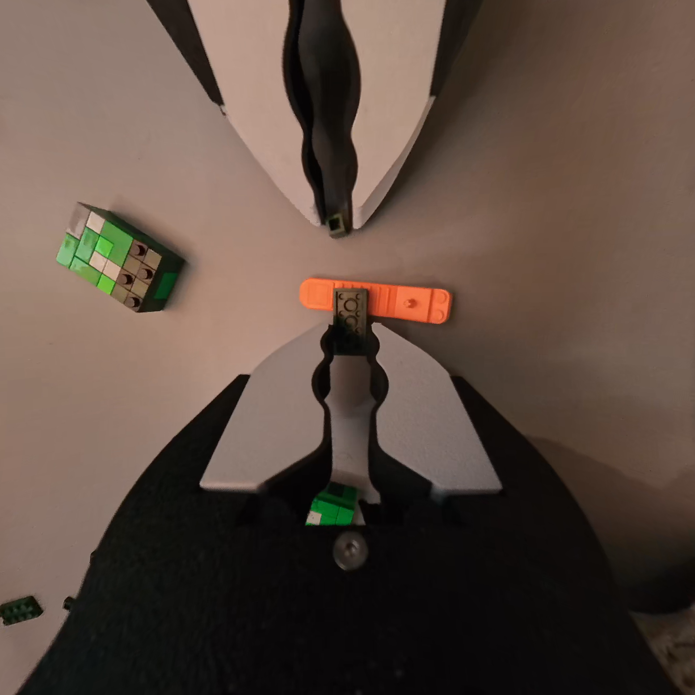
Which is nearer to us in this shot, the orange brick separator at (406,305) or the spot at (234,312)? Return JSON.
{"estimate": "orange brick separator at (406,305)"}
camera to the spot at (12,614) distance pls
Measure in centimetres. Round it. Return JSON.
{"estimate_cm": 22}
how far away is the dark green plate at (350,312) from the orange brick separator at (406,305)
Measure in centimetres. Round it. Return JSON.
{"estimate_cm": 3}
